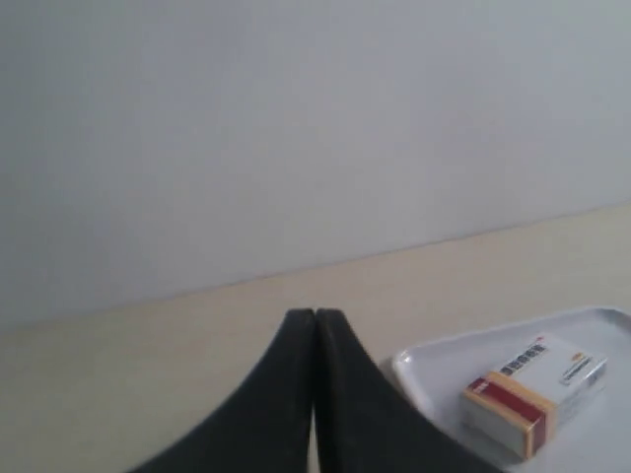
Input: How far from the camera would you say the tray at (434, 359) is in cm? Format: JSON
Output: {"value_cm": 48.9}
